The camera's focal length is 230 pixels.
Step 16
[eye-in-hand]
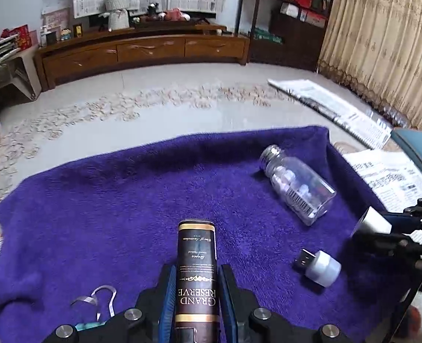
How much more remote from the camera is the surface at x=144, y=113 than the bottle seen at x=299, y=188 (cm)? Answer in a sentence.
In this image, the surface at x=144, y=113 is behind the bottle seen at x=299, y=188 by roughly 12.1 cm.
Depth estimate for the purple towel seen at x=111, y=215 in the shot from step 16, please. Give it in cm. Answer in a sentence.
The estimated depth of the purple towel seen at x=111, y=215 in the shot from step 16 from the camera is 17.6 cm.
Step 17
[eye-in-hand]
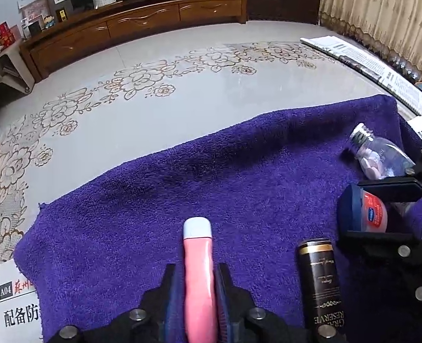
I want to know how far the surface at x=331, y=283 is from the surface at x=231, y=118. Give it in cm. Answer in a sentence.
Between the surface at x=331, y=283 and the surface at x=231, y=118, the distance is 16.4 cm.
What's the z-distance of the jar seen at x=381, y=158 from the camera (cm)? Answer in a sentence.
The distance between the lens and the jar seen at x=381, y=158 is 14.9 cm.
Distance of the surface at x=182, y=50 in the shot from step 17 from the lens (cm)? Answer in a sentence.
The estimated depth of the surface at x=182, y=50 in the shot from step 17 from the camera is 134.1 cm.
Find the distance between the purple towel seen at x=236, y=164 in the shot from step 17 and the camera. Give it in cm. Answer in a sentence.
From where the picture was taken, the purple towel seen at x=236, y=164 in the shot from step 17 is about 15.5 cm away.
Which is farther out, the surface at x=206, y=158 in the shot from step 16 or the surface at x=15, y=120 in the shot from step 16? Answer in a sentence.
Between the surface at x=206, y=158 in the shot from step 16 and the surface at x=15, y=120 in the shot from step 16, the more distant from the lens is the surface at x=15, y=120 in the shot from step 16.
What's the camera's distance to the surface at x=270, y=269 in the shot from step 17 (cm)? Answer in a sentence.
The surface at x=270, y=269 in the shot from step 17 has a depth from the camera of 12.1 cm.
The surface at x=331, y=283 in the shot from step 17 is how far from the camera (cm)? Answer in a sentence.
From the lens, the surface at x=331, y=283 in the shot from step 17 is about 10.5 cm away.
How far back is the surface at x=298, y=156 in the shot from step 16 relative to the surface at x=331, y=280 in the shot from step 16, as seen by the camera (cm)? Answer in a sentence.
The depth of the surface at x=298, y=156 in the shot from step 16 minus the depth of the surface at x=331, y=280 in the shot from step 16 comes out to 11.4 cm.
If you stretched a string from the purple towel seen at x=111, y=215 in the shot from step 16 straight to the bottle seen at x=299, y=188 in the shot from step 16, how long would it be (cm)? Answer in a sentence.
The bottle seen at x=299, y=188 in the shot from step 16 lies at a distance from the purple towel seen at x=111, y=215 in the shot from step 16 of about 16.8 cm.
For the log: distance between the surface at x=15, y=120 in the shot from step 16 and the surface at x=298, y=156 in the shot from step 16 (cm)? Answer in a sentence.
Going straight from the surface at x=15, y=120 in the shot from step 16 to the surface at x=298, y=156 in the shot from step 16 covers 174.4 cm.
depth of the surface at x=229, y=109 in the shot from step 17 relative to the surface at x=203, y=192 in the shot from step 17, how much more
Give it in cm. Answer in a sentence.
The surface at x=229, y=109 in the shot from step 17 sits deeper in the scene than the surface at x=203, y=192 in the shot from step 17, by 7.6 cm.
